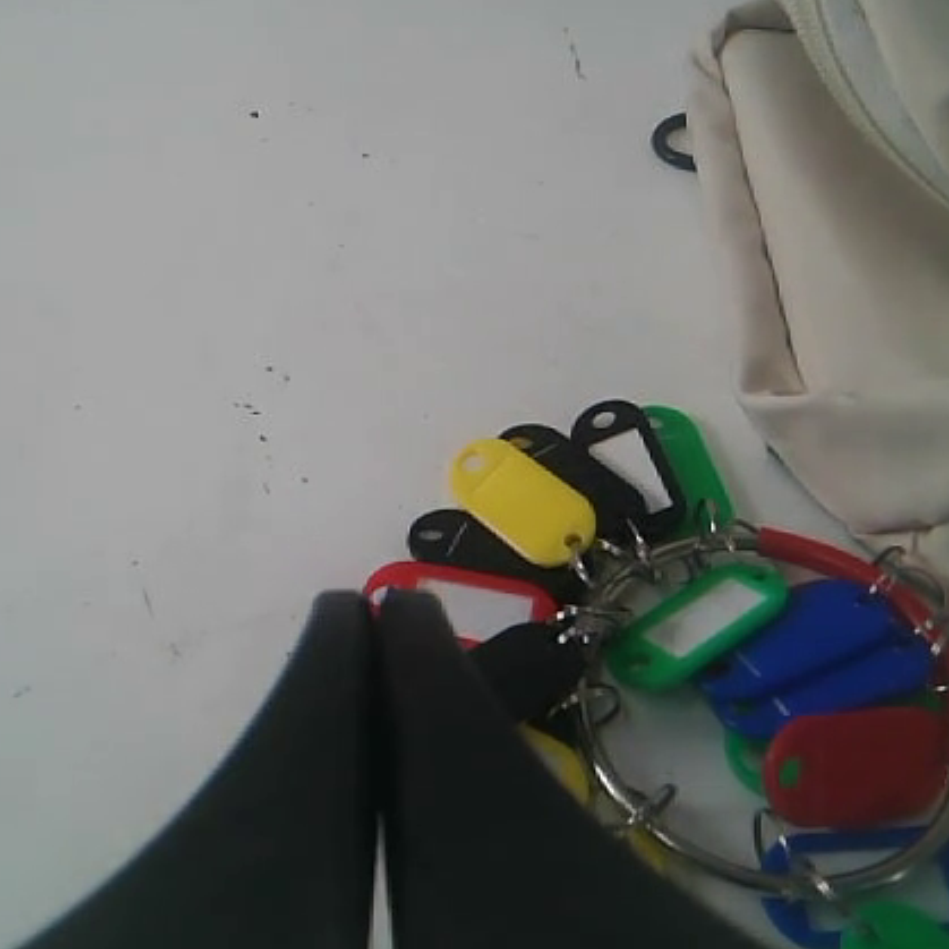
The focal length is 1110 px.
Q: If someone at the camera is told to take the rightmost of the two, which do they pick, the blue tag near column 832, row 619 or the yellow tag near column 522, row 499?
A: The blue tag
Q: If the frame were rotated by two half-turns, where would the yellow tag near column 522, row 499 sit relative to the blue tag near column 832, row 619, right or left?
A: Left
